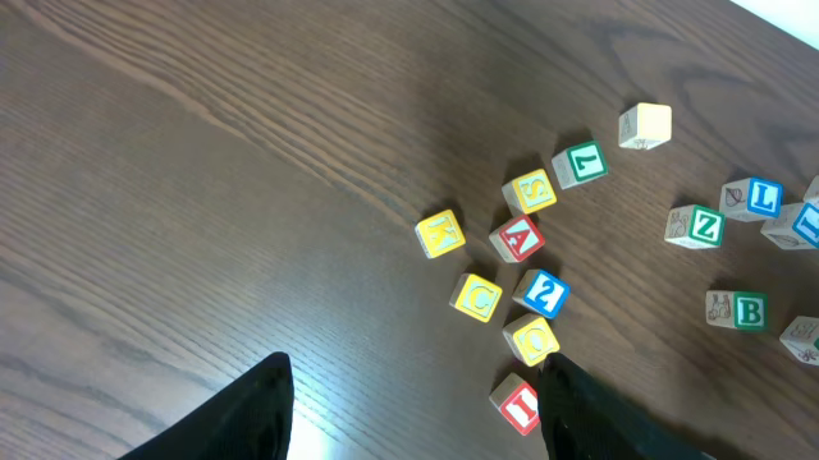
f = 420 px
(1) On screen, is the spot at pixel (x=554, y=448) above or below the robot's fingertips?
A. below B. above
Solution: A.
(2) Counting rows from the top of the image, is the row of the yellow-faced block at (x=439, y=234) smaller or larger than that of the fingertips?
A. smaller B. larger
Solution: A.
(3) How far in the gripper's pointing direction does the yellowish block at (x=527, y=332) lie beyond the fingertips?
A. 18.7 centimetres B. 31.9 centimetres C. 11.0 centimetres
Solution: A.
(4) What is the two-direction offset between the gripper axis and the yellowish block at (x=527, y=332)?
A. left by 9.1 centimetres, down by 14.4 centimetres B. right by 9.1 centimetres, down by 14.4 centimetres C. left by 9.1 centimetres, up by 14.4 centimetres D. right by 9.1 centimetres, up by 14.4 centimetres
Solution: B.
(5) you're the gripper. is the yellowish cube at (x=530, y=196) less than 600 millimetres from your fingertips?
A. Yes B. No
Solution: A.
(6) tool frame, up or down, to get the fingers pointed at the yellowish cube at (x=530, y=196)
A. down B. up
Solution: A.
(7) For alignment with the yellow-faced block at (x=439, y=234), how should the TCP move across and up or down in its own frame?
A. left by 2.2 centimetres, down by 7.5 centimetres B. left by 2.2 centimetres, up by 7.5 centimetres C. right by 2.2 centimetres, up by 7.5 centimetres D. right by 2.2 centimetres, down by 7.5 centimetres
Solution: D.
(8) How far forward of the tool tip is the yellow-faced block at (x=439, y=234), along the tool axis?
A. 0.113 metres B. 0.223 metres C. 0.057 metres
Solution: B.
